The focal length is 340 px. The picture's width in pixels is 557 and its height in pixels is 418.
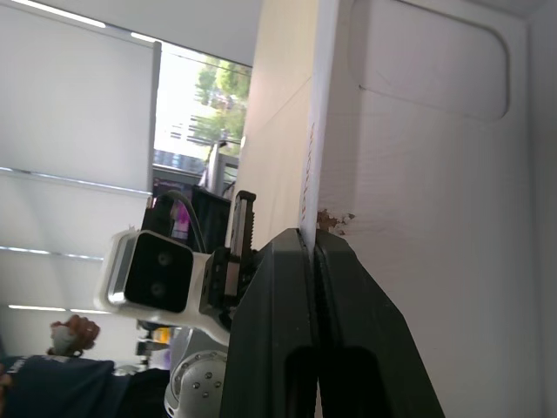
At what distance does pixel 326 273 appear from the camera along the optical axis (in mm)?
70

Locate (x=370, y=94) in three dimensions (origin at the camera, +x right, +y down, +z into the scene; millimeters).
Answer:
(36, -42, 127)

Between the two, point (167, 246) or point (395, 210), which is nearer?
point (395, 210)

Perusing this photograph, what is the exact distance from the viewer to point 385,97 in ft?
0.422

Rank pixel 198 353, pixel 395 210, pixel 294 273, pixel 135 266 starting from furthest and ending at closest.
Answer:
pixel 198 353 → pixel 135 266 → pixel 395 210 → pixel 294 273

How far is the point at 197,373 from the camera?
0.254 metres

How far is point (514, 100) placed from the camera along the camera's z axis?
0.494 feet

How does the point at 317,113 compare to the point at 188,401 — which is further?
the point at 188,401

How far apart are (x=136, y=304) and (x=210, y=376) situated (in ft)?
0.370

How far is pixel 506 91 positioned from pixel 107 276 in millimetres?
213

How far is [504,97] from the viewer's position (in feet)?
0.488

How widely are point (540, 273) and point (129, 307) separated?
0.622 feet

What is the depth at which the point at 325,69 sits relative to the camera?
87 millimetres

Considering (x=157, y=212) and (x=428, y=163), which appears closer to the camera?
(x=428, y=163)

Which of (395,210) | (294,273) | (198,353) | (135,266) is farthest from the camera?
(198,353)

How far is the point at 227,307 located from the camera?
192 millimetres

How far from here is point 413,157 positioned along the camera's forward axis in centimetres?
12.9

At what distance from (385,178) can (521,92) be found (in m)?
0.086

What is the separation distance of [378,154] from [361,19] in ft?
0.173

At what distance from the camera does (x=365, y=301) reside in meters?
0.065

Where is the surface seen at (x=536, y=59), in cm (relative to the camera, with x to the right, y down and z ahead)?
(11.8, -6.7, 15.2)

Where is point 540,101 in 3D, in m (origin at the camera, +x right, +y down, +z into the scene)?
(0.120, -0.048, 0.153)

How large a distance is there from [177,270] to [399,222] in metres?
0.130
